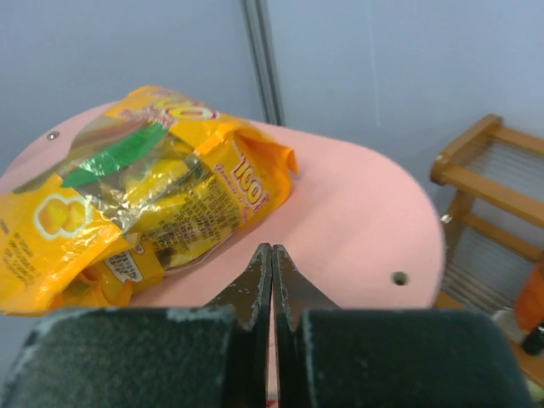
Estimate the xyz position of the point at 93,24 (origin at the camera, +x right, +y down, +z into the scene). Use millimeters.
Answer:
(-229, -232, 416)

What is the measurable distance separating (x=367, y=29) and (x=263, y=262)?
388 mm

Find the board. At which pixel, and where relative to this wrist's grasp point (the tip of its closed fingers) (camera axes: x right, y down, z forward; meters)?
(357, 221), offset (0.050, -0.011, 0.046)

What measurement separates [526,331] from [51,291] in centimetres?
37.5

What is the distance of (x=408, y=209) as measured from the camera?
19.4 cm

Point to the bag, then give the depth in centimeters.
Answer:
(145,195), 15.0 centimeters

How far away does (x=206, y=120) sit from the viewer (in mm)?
181

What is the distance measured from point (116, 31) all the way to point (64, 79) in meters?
0.093

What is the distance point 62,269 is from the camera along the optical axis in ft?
0.438

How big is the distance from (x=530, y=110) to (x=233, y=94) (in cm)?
43.8

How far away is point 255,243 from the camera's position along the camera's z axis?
196 millimetres

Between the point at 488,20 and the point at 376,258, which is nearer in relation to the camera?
the point at 376,258

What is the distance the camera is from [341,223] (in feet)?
0.644

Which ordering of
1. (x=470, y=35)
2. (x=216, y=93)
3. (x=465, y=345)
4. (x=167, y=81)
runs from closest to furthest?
(x=465, y=345) → (x=470, y=35) → (x=167, y=81) → (x=216, y=93)

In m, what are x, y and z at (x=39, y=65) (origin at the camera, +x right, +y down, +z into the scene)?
(-0.288, -0.174, 0.401)

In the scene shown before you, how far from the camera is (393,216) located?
19.3 cm

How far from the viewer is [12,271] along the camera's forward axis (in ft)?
0.472

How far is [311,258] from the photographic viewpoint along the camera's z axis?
0.182m
